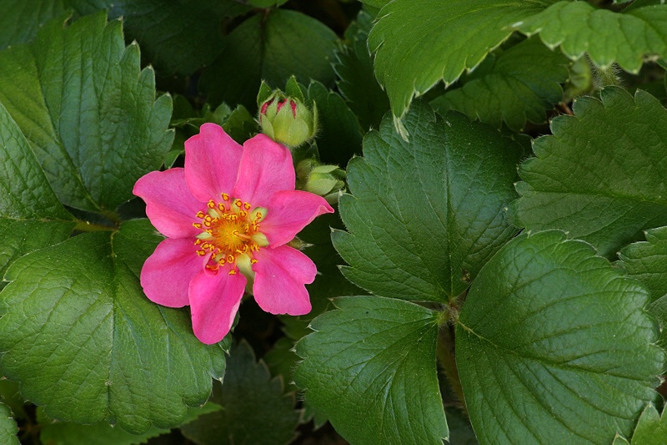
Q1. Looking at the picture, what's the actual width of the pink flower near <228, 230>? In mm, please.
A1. Roughly 36 mm.

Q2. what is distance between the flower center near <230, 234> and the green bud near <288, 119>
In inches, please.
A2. Close to 0.9 in.

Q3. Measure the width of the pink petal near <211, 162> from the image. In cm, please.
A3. Roughly 0.9 cm.

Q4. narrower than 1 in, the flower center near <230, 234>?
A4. yep

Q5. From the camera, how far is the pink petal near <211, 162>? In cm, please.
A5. 17.8 cm.

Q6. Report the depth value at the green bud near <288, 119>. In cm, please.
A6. Maybe 17.7 cm.

